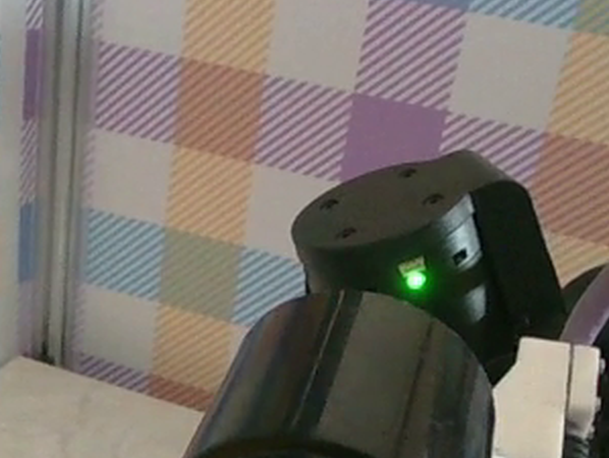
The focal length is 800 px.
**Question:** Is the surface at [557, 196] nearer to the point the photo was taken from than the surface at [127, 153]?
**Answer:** Yes

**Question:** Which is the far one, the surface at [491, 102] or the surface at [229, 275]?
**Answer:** The surface at [229, 275]

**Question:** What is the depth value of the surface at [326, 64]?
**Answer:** 0.750 m

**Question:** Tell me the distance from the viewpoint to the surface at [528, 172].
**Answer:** 0.721 m

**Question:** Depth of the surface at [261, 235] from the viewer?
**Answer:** 0.816 m

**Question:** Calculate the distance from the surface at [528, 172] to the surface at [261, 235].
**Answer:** 0.269 m

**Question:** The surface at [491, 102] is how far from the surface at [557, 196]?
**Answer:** 0.103 m

